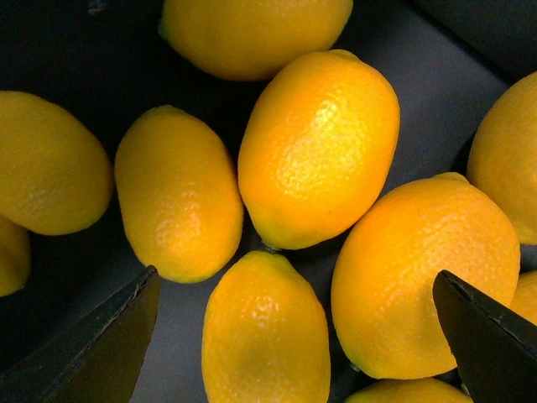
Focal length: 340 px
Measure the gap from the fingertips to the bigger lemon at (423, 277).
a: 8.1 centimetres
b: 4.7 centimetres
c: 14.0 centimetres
b
